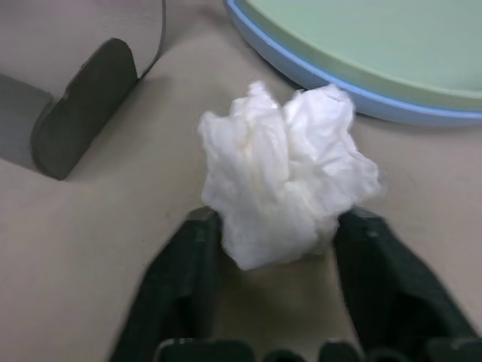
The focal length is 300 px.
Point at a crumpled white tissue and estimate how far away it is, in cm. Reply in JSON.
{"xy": [286, 173], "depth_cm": 7.9}
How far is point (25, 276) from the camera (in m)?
0.089
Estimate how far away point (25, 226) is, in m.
0.096
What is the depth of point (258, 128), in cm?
8.2
